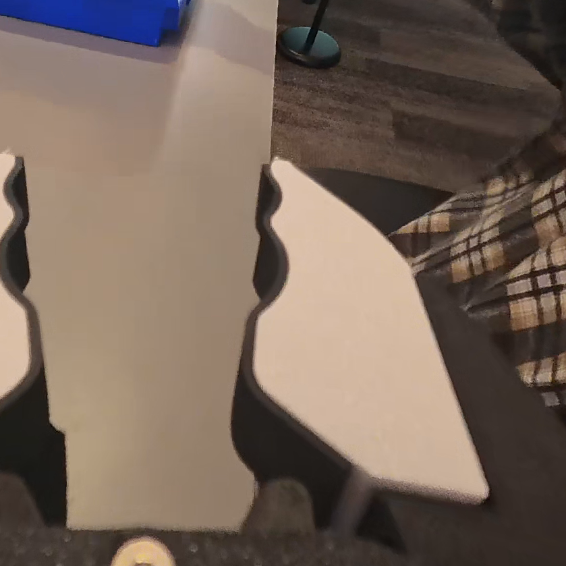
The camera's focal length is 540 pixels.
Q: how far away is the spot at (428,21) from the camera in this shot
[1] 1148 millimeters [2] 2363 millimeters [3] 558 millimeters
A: 2
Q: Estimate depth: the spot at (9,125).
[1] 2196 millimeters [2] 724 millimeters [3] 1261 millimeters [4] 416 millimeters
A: 4
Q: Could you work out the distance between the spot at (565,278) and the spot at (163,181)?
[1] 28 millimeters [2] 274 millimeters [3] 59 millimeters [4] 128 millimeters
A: 2
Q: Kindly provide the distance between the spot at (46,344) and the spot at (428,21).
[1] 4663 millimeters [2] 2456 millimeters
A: 2
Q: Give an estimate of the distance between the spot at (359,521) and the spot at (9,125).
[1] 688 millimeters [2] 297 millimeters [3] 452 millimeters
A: 3
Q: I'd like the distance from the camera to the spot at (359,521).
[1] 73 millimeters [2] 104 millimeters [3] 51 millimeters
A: 1
